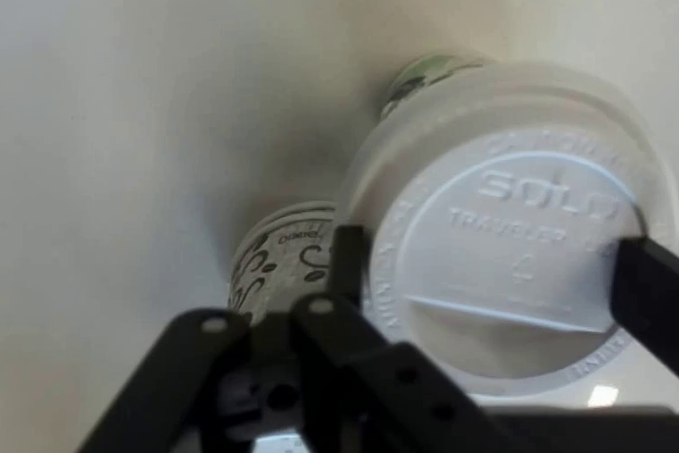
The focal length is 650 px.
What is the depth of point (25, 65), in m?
0.27
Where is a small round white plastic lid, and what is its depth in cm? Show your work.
Location: (510, 175)
Edge pixels: (375, 129), (609, 285)
Apparent size = sqrt((609 - 375)**2 + (285 - 129)**2) = 281 px
True size ~ 6.9 cm
Depth = focal length * true size / apparent size = 650 * 6.9 / 281 = 16.0 cm
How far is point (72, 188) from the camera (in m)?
0.29
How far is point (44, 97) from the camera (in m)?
0.27
